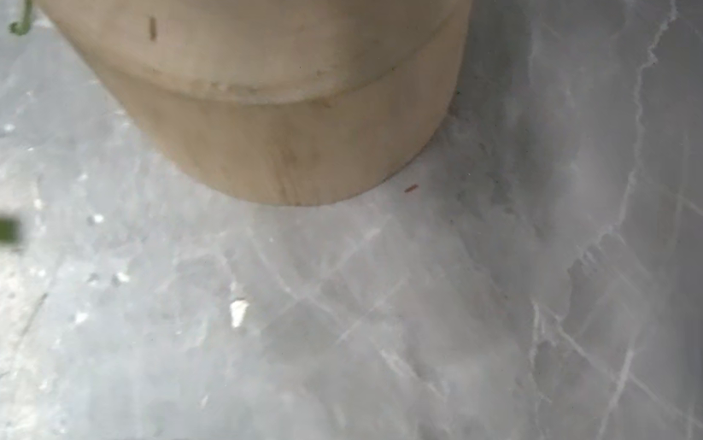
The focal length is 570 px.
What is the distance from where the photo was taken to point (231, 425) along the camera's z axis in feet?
0.476

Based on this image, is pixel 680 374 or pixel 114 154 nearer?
pixel 680 374

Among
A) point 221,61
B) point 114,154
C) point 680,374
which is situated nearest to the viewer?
point 221,61

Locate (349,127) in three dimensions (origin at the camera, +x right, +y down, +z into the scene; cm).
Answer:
(0.1, -1.9, 13.0)

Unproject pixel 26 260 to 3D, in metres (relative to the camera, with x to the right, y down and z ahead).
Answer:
(-0.076, 0.010, 0.161)

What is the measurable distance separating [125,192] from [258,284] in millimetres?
41

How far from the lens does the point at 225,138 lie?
5.16 inches

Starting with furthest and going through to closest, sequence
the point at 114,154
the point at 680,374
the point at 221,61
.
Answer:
the point at 114,154 > the point at 680,374 > the point at 221,61

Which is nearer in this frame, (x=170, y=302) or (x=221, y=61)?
(x=221, y=61)

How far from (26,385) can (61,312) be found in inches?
0.65

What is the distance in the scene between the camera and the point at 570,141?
165mm

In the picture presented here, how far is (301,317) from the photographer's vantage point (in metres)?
0.153

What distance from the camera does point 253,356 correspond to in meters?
0.150

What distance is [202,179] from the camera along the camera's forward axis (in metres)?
0.161

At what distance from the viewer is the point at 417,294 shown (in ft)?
0.502

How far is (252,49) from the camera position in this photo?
119 millimetres

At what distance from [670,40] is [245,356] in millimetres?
160

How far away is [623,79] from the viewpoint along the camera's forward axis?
172mm

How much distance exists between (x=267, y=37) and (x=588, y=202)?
3.85 inches

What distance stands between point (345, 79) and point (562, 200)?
3.06 inches

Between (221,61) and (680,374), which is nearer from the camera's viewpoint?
(221,61)

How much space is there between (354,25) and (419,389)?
0.271ft

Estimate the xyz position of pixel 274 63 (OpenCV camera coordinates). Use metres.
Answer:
(-0.013, -0.028, 0.118)
